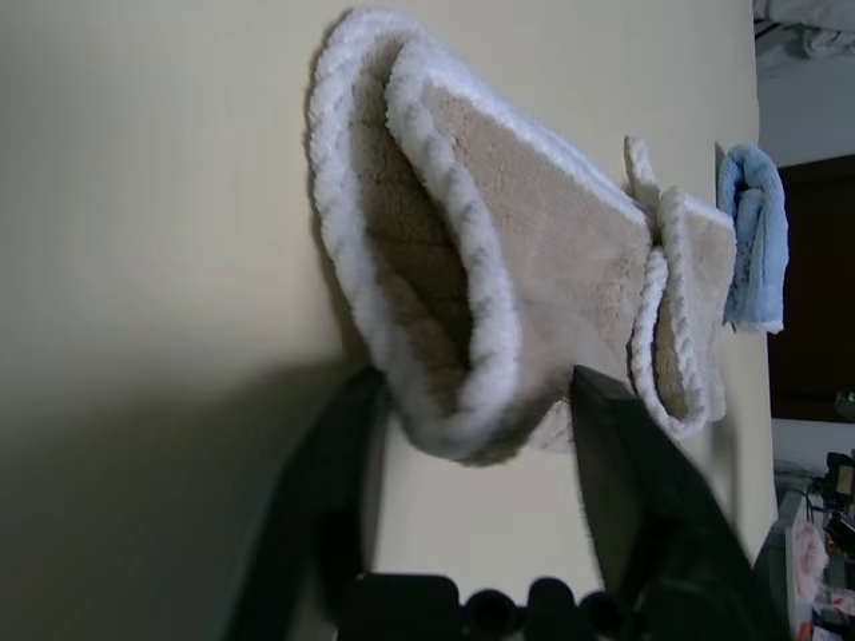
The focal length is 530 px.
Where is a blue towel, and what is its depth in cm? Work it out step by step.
Position in the image: (750, 180)
Endpoints: (749, 144), (759, 329)
Span in pixels = √((759 − 749)² + (329 − 144)²) = 185 px
Physical span ≈ 14.4 cm
Depth = focal length × physical span / span in pixels = 530 × 14.4 / 185 = 41.3 cm
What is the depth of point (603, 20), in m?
0.240
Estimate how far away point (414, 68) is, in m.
0.116
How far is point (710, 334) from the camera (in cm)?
26.3
